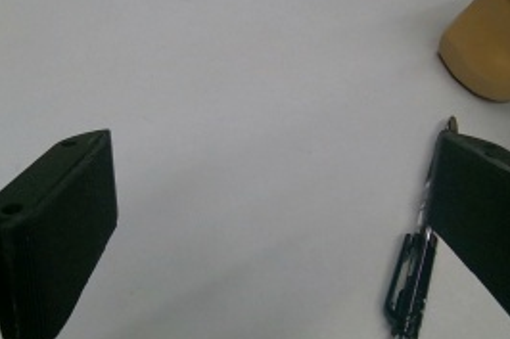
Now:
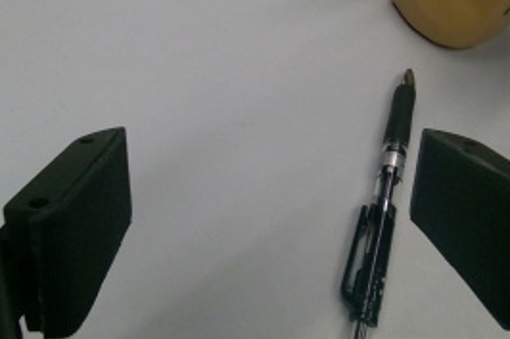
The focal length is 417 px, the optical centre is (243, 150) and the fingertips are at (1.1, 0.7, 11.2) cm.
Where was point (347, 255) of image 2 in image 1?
[391, 277]
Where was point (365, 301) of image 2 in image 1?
[407, 318]
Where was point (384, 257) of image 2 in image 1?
[425, 281]
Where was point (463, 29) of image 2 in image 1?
[503, 84]
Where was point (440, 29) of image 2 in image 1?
[482, 82]
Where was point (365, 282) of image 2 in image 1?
[407, 301]
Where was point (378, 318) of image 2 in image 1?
[418, 334]
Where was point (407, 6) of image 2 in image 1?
[452, 59]
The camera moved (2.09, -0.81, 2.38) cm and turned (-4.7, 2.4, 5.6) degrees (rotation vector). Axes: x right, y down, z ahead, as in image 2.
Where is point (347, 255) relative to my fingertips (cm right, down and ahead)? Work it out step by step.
Same point in image 1: (391, 277)
Lens distortion: small
With the camera's turn undone = (391, 277) rotated by (4.7, -2.4, -5.6) degrees = (379, 225)
Shift in x = 379 - 347 = 32 px
Pixels from centre = 379 - 243 = 136 px
Depth = (focal length × move right - pixels from centre × move ahead) / shift = (417 × 2.09 - 136 × 2.38) / 32 = (871.53 - 323.68) / 32 = 547.85 / 32 = 17.1 cm
Right of the camera = (x - centre x) × depth / focal length = (347 - 243) × 17.1 / 417 = 4.3 cm
Down from the camera = (y - centre y) × depth / focal length = (255 - 150) × 17.1 / 417 = 4.3 cm
Offset = (right, down, depth) - fingertips = (4.3, 4.3, 17.1) - (1.1, 0.7, 11.2) = (3.2, 3.6, 5.9) cm
Between the fingers? no
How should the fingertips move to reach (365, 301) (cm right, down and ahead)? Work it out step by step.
Same point in image 1: (407, 318)
Lens distortion: small
With the camera's turn undone = (407, 318) rotated by (4.7, -2.4, -5.6) degrees = (396, 262)
Shift in y = 262 - 301 = -39 px
Pixels from centre = 262 - 150 = 112 px
Depth = (focal length × move down - pixels from centre × move ahead) / shift = (417 × (-0.81) - 112 × 2.38) / (-39) = (-337.77 - 266.56) / (-39) = -604.33 / (-39) = 15.5 cm
Right of the camera = (x - centre x) × depth / focal length = (365 - 243) × 15.5 / 417 = 4.5 cm
Down from the camera = (y - centre y) × depth / focal length = (301 - 150) × 15.5 / 417 = 5.6 cm
Offset = (right, down, depth) - fingertips = (4.5, 5.6, 15.5) - (1.1, 0.7, 11.2) = (3.4, 4.9, 4.3) cm
Between the fingers? no
